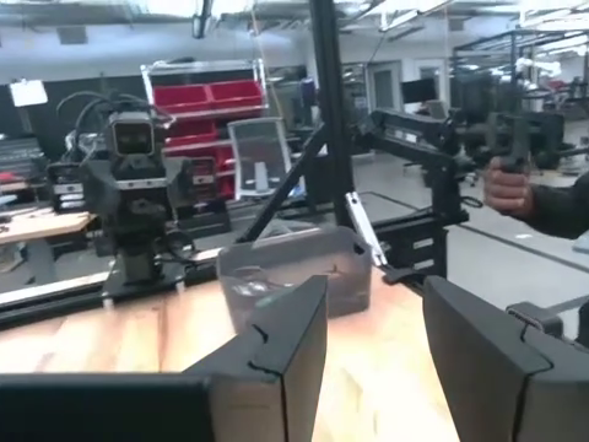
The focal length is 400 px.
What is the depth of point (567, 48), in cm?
433.9
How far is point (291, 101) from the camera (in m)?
4.106
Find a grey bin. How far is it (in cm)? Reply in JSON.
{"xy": [266, 265], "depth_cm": 55.1}
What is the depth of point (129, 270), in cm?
62.7
